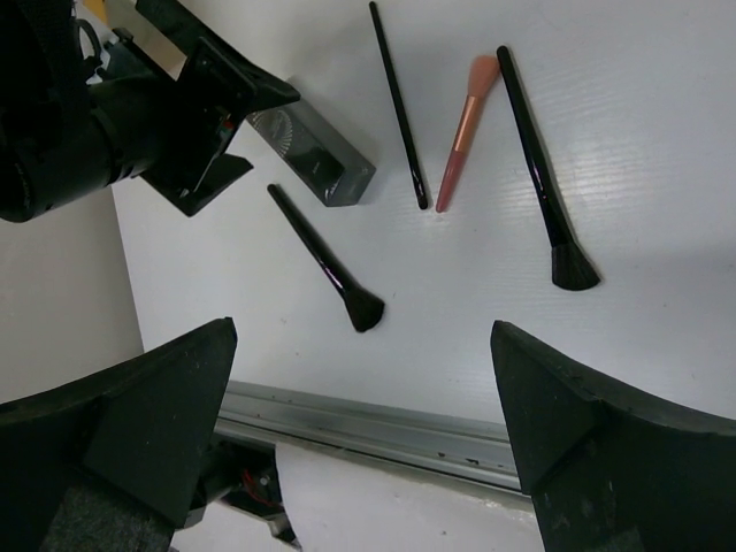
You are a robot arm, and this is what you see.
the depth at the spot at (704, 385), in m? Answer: That's 0.270 metres.
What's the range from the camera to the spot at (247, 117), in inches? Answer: About 17.0 inches from the camera.
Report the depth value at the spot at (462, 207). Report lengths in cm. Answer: The camera is 35.0 centimetres from the spot at (462, 207).
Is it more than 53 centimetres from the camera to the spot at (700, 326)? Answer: No
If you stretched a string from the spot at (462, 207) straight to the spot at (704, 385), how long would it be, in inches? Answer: They're about 7.7 inches apart.
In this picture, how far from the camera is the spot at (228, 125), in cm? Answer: Maybe 29.2 centimetres.
